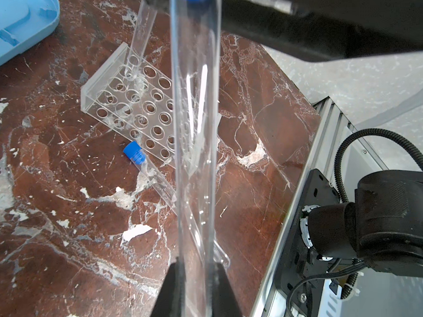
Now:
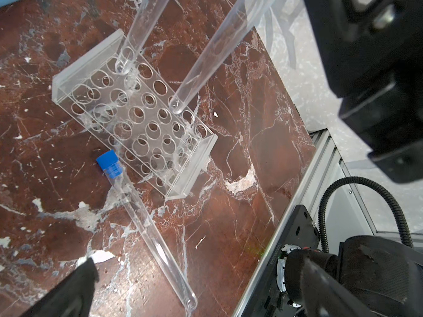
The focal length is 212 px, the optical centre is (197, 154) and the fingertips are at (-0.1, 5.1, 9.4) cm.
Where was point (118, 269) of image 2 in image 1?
[156, 239]
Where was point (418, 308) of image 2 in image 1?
out of view
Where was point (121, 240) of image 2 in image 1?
[154, 215]
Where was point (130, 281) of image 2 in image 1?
[168, 247]
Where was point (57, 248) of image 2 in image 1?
[105, 225]
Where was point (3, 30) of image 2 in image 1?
[36, 64]
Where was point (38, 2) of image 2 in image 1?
[57, 37]
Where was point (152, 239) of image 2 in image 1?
[181, 212]
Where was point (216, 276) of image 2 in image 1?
[243, 240]
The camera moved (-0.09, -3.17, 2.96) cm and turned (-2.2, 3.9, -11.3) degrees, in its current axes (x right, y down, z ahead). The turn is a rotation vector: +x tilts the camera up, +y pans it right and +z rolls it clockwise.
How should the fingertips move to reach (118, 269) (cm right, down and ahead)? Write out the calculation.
In image 1: (156, 239)
Lens distortion: small
Corrected for the turn = (156, 239) rotated by (2.2, -3.9, 11.3) degrees = (126, 220)
Shift in y = 220 - 269 = -49 px
Pixels from centre = 220 - 154 = 66 px
Depth = (focal length × move down - pixels from centre × move ahead) / shift = (212 × (-3.17) - 66 × 2.96) / (-49) = (-672.04 - 195.36) / (-49) = -867.4 / (-49) = 17.7 cm
Right of the camera ≈ -6.6 cm
Down from the camera ≈ 9.0 cm
From the fingertips = (right, down, depth) - fingertips = (-6.6, 9.0, 17.7) - (-0.1, 5.1, 9.4) = (-6.5, 3.9, 8.3) cm
Between the fingers? no
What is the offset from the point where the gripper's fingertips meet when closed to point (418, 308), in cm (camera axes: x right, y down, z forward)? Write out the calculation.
In image 1: out of view, so can't triangulate
Depth ≈ 16.6 cm
Right of the camera ≈ 17.4 cm
Down from the camera ≈ 11.3 cm
From the fingertips = (right, down, depth) - fingertips = (17.4, 11.3, 16.6) - (-0.1, 5.1, 9.4) = (17.5, 6.2, 7.2) cm
Between the fingers? no
